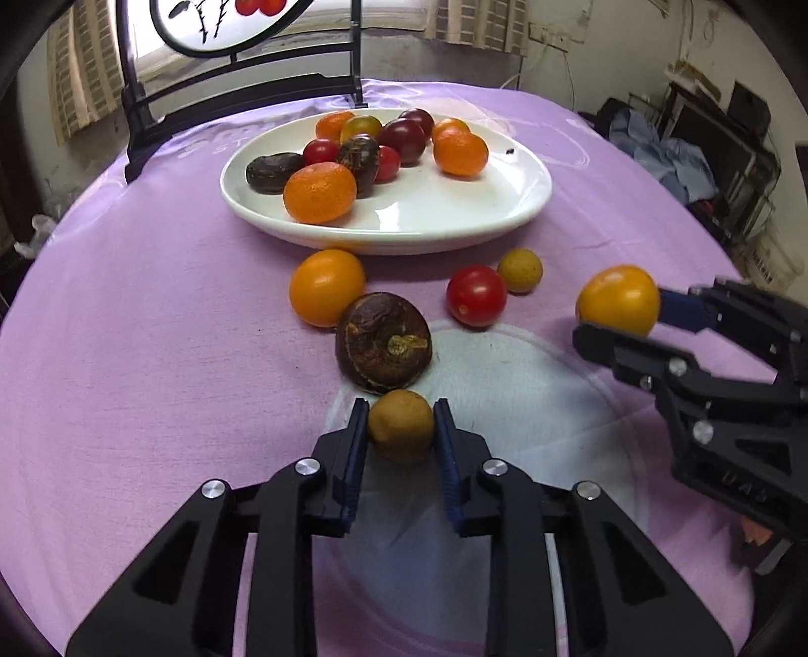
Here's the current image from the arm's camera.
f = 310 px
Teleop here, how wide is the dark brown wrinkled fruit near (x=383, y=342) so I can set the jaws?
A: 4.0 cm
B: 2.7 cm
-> A: 4.0 cm
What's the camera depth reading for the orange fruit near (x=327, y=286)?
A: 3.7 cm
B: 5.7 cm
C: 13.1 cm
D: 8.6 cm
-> C: 13.1 cm
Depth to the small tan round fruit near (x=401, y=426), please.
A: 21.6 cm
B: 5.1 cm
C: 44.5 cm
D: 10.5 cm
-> D: 10.5 cm
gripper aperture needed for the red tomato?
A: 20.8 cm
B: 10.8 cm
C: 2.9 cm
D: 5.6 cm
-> C: 2.9 cm
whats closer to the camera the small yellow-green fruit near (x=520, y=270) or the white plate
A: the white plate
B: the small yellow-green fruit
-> B: the small yellow-green fruit
